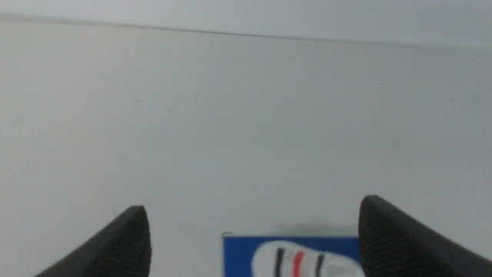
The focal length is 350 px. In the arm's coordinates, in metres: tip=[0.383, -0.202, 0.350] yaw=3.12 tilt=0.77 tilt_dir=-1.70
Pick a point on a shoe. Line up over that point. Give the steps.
Shoe: pixel (308, 262)
Spot straight below the gripper: (230, 264)
Error right in the picture ≈ 0.089 m
Error up in the picture ≈ -0.002 m
Picture right, in the arm's axes = (cos(yaw), sin(yaw)) = (cos(3.12), sin(3.12)) = (-1.000, 0.022)
Picture up, in the arm's axes = (-sin(yaw), cos(yaw)) = (-0.022, -1.000)
Move = error right × picture right + error up × picture up = 0.089 × (-1.000, 0.022) + (-0.002) × (-0.022, -1.000) = (-0.089, 0.004) m
Goal = tip + move = (0.383, -0.202) + (-0.089, 0.004) = (0.294, -0.198) m
Length of the move = √((-0.089)² + 0.004²) = 0.089 m
Already lined up (within 0.02 m)? 0.089 ≥ 0.02, so no
